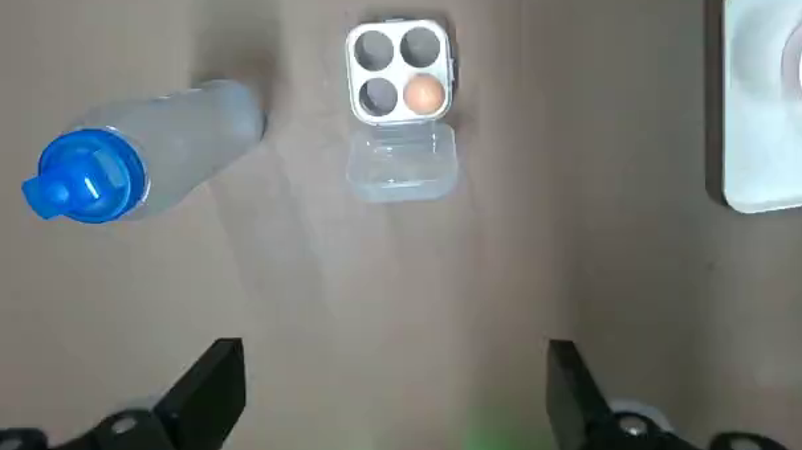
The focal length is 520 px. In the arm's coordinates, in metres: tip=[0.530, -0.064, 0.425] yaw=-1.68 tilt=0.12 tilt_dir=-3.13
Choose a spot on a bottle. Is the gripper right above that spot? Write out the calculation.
Bottle: at (134, 156)
Spot straight below the gripper: (419, 139)
Offset right in the picture ≈ -0.189 m
Offset up in the picture ≈ 0.019 m, ignoring height (the point only appears below the landing spot because of the viewpoint)
Picture right, in the arm's axes = (cos(yaw), sin(yaw)) = (cos(-1.68), sin(-1.68)) = (-0.109, -0.994)
Picture up, in the arm's axes = (-sin(yaw), cos(yaw)) = (0.994, -0.109)
Move = offset right × picture right + offset up × picture up = -0.189 × (-0.109, -0.994) + 0.019 × (0.994, -0.109) = (0.039, 0.186) m
Target = tip + move = (0.530, -0.064) + (0.039, 0.186) = (0.569, 0.122) m
Distance to move = √(0.039² + 0.186²) = 0.190 m
Lined up (within 0.02 m)? 0.190 ≥ 0.02, so no
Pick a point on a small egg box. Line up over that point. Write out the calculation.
Small egg box: at (387, 53)
Spot straight below the gripper: (419, 139)
Offset right in the picture ≈ -0.031 m
Offset up in the picture ≈ 0.085 m
Picture right, in the arm's axes = (cos(yaw), sin(yaw)) = (cos(-1.68), sin(-1.68)) = (-0.109, -0.994)
Picture up, in the arm's axes = (-sin(yaw), cos(yaw)) = (0.994, -0.109)
Move = offset right × picture right + offset up × picture up = -0.031 × (-0.109, -0.994) + 0.085 × (0.994, -0.109) = (0.088, 0.022) m
Target = tip + move = (0.530, -0.064) + (0.088, 0.022) = (0.618, -0.042) m
Distance to move = √(0.088² + 0.022²) = 0.091 m
Lined up before the move (within 0.02 m)? 0.091 ≥ 0.02, so no
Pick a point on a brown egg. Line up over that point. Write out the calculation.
Brown egg: at (422, 93)
Spot straight below the gripper: (419, 139)
Offset right in the picture ≈ 0.004 m
Offset up in the picture ≈ 0.047 m
Picture right, in the arm's axes = (cos(yaw), sin(yaw)) = (cos(-1.68), sin(-1.68)) = (-0.109, -0.994)
Picture up, in the arm's axes = (-sin(yaw), cos(yaw)) = (0.994, -0.109)
Move = offset right × picture right + offset up × picture up = 0.004 × (-0.109, -0.994) + 0.047 × (0.994, -0.109) = (0.046, -0.009) m
Target = tip + move = (0.530, -0.064) + (0.046, -0.009) = (0.576, -0.073) m
Distance to move = √(0.046² + (-0.009)²) = 0.047 m
Lined up before the move (within 0.02 m)? 0.047 ≥ 0.02, so no
